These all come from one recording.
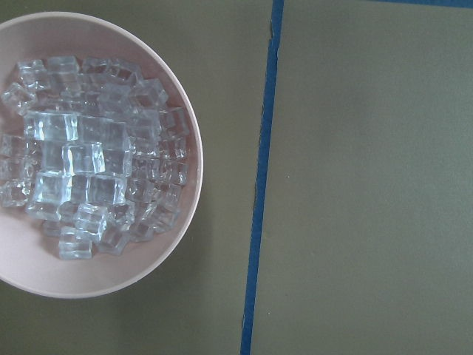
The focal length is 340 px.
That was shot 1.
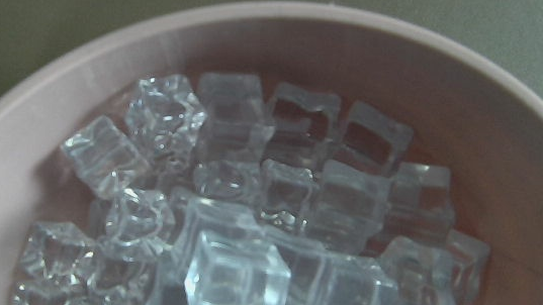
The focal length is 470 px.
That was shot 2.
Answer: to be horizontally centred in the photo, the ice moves right.
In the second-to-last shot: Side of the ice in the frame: left.
